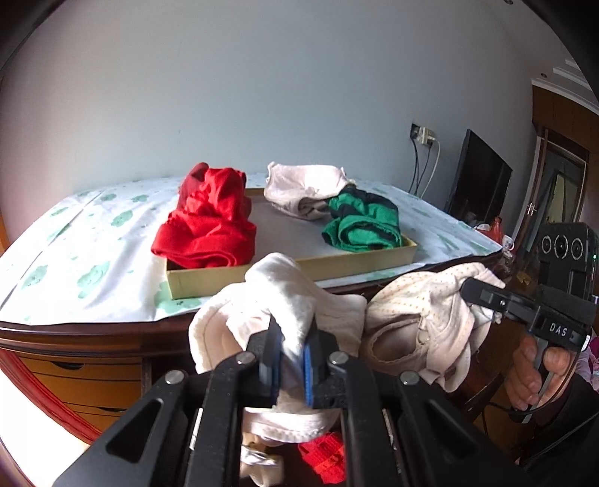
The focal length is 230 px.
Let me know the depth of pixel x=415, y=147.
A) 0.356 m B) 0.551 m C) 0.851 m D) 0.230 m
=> C
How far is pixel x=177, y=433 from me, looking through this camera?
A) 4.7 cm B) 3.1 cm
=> A
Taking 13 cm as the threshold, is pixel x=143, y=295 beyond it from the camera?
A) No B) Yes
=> B
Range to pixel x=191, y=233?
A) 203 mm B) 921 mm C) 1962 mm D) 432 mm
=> A
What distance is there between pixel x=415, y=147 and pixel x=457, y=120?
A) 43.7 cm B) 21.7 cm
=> A
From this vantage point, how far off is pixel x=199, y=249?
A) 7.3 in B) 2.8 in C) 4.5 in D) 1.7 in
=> A
